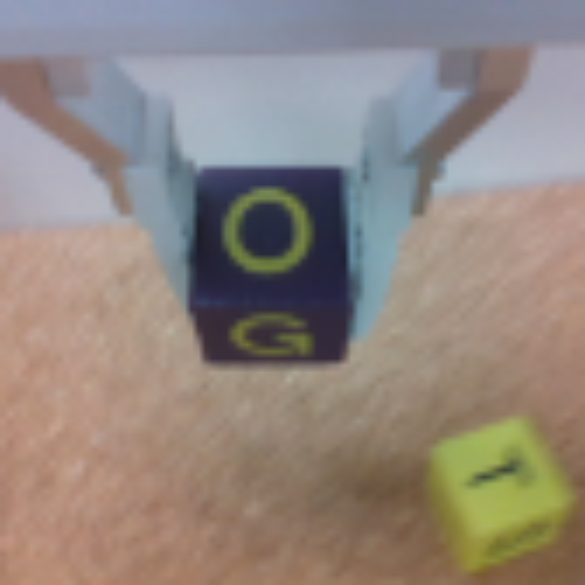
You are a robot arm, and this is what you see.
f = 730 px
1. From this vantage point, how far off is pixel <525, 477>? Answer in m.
0.248 meters
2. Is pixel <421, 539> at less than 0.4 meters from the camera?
yep
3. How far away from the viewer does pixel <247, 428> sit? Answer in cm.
30.4 centimeters
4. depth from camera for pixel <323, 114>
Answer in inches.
14.8 inches
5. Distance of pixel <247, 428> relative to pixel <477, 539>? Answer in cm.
10.5 centimeters
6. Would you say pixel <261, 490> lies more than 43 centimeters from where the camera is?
nope
